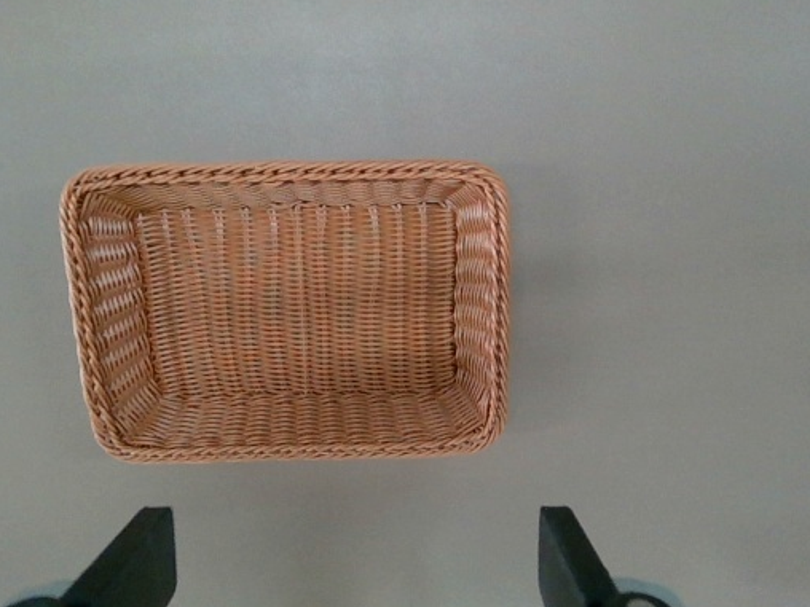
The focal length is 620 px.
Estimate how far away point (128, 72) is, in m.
0.51
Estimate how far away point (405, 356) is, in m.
0.56
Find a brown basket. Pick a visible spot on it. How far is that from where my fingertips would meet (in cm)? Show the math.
Where the fingertips would meet: at (358, 520), depth: about 16.4 cm
Brown basket: at (273, 311), depth: about 54.7 cm
Forward = object depth - fingertip depth = 54.7 - 16.4 = 38.3 cm
Right of the fingertips: about -9.9 cm
Down from the fingertips: about -4.1 cm
Straight-line distance = sqrt(forward^2 + right^2 + down^2) = sqrt(38.3^2 + (-9.9)^2 + (-4.1)^2) = 39.8 cm
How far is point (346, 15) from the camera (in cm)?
50.2
